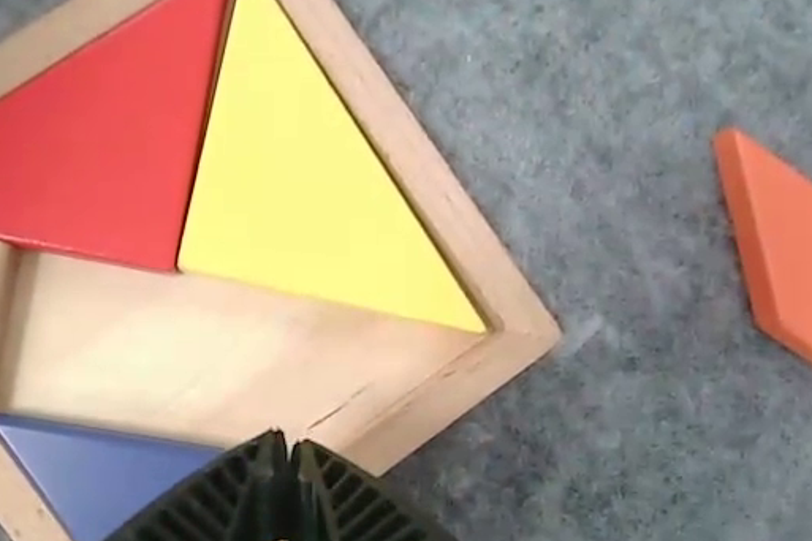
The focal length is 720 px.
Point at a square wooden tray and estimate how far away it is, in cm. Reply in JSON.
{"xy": [493, 332], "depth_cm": 17.0}
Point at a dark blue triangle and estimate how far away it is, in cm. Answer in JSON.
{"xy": [106, 470], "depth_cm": 15.6}
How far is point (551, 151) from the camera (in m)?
0.177
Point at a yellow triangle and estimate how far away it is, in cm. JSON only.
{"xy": [303, 185], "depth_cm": 16.3}
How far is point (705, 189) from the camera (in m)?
0.181
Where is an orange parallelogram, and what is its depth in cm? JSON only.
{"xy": [784, 241], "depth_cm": 17.5}
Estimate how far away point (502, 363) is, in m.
0.169
